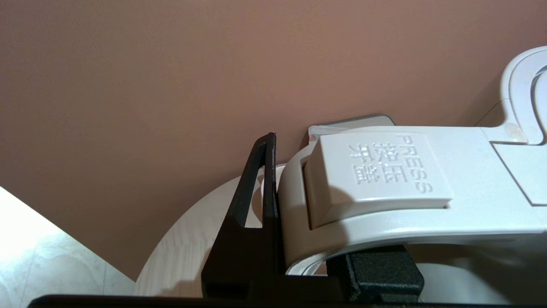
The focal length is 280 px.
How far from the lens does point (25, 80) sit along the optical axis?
0.33 metres

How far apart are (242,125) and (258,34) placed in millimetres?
163

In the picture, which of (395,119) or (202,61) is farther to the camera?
(395,119)

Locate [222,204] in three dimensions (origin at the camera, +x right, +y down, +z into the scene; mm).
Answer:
(-101, 91, 541)

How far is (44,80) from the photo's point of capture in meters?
0.33

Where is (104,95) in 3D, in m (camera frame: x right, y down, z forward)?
(-0.228, -0.084, 0.370)

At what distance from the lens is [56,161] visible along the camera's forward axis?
43.0 cm

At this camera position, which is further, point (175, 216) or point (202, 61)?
point (175, 216)

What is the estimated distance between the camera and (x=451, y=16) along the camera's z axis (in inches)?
17.14

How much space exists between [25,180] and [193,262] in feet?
0.99

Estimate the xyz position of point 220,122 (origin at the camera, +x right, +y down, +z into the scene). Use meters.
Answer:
(-0.090, -0.059, 0.465)

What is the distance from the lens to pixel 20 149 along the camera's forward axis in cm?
39.7

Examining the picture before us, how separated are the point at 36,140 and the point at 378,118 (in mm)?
574

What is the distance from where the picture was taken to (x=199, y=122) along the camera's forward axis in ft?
1.48

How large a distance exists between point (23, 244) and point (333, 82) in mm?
1583

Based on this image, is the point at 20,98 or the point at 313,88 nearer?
the point at 20,98

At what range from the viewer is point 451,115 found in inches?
25.78

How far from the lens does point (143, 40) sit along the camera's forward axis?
33.2cm

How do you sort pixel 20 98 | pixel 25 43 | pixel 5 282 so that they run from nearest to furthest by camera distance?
pixel 25 43
pixel 20 98
pixel 5 282

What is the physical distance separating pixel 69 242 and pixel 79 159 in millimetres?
1125

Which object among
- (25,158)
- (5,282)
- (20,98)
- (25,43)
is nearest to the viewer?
(25,43)

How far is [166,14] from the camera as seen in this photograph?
0.32 m

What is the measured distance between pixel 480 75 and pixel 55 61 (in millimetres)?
733
